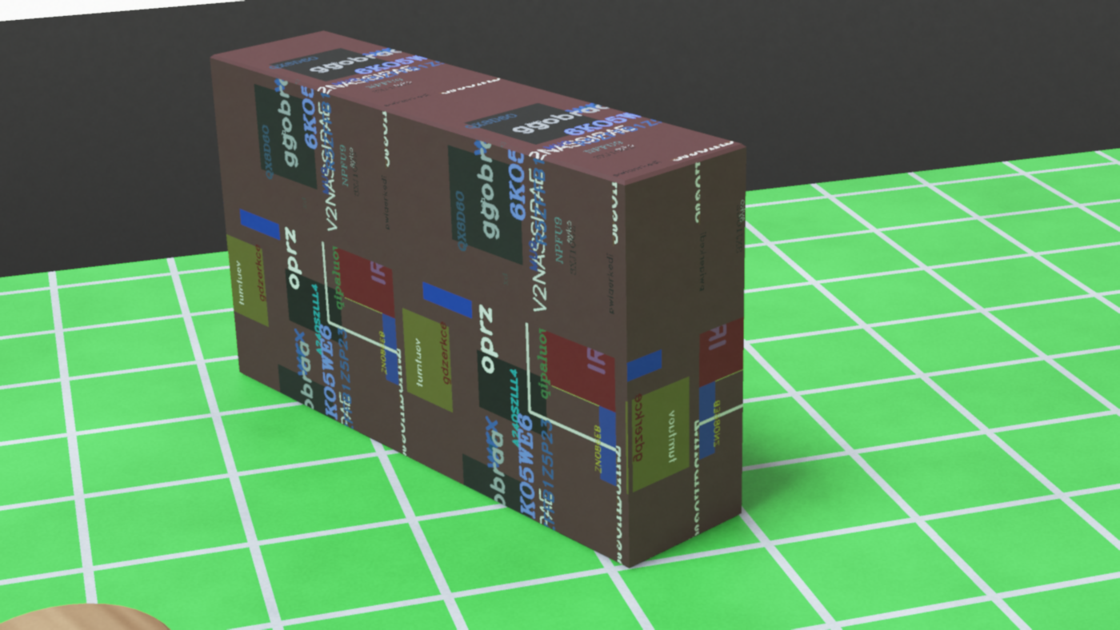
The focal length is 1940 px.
Query: Give me the depth of the surface at (14, 628). (in cm) No need to be exact.
Result: 34 cm
Query: How far does the camera sit from the surface at (583, 403)? (in cm) No need to be exact.
Result: 46 cm
Query: The surface at (94, 378) vs the box near (492, 282): is the first one farther from the camera? (Y/N)
Result: Y
Query: distance the box near (492, 282) and the surface at (606, 272)
(in cm) No need to be exact.
Result: 4 cm
Query: From where this photo was taken, how far away is the surface at (458, 504)? (in cm) No need to be exact.
Result: 49 cm
Query: Need depth of the surface at (471, 420) from the camera. (in cm) No need to be exact.
Result: 49 cm
Query: Give me the depth of the surface at (691, 313). (in cm) No need to be exact.
Result: 45 cm
